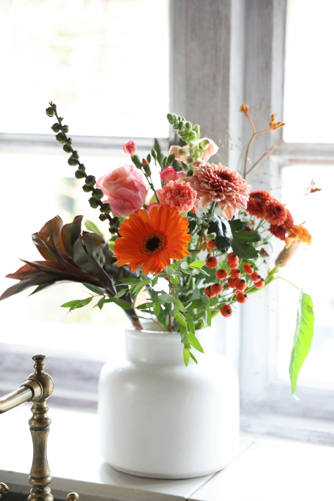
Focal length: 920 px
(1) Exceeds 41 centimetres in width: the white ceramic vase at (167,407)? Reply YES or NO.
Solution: NO.
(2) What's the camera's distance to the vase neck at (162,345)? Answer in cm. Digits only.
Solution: 127.7
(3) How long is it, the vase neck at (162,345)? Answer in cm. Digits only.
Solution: 12.1
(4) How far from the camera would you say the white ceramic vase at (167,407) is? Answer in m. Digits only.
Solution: 1.263
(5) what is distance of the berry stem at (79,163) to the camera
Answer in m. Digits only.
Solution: 1.228
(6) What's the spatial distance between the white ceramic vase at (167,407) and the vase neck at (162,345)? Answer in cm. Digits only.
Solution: 8.4
